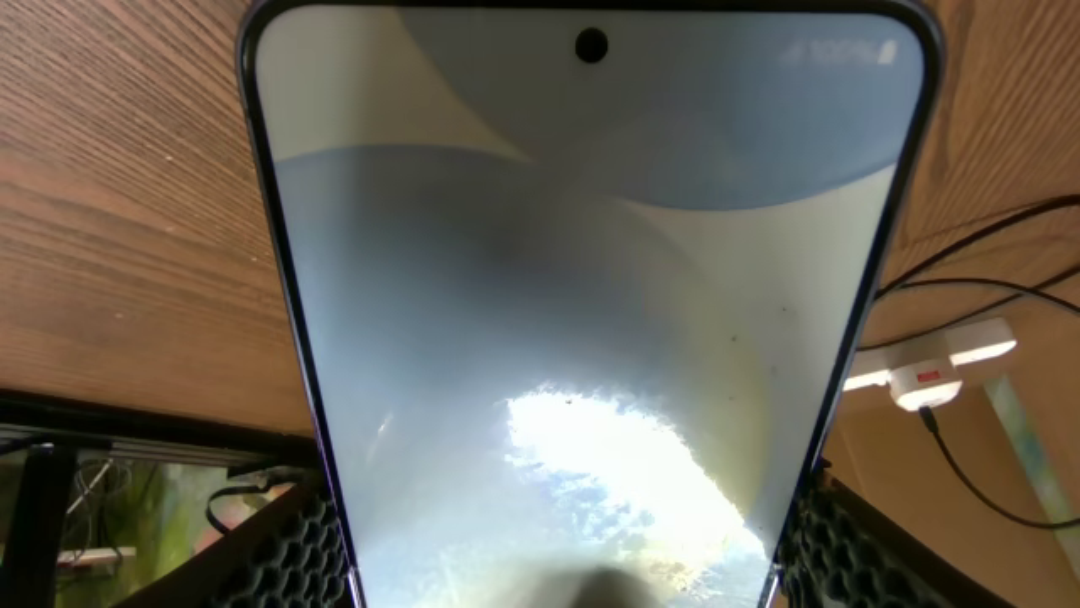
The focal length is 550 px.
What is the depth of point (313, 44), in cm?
6.2
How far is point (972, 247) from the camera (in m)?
0.33
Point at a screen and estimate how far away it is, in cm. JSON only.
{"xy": [589, 304], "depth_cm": 7.7}
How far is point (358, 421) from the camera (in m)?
0.09
